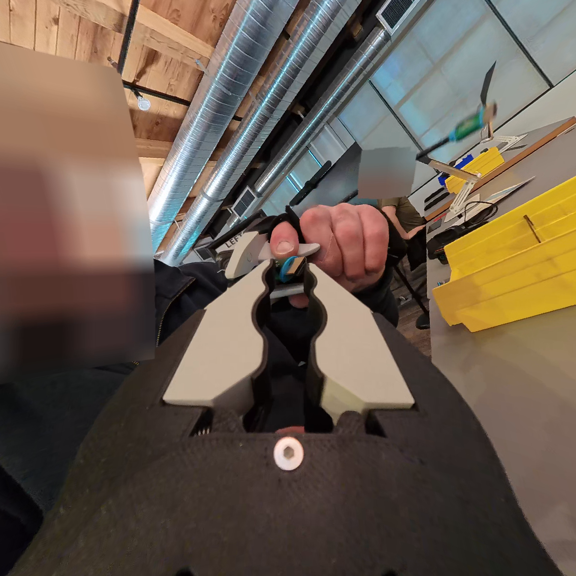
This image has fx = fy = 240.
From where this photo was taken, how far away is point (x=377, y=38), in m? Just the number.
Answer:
3.36
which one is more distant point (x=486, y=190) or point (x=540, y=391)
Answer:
point (x=486, y=190)
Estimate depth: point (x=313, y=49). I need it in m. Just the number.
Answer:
2.65
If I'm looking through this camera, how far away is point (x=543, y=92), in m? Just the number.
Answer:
3.41
